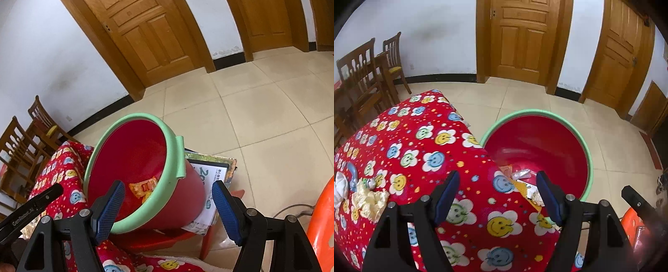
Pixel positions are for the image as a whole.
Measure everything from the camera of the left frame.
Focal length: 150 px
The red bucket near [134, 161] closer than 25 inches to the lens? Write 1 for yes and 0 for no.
1

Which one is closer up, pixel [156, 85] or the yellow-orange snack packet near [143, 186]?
yellow-orange snack packet near [143, 186]

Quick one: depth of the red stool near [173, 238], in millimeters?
281

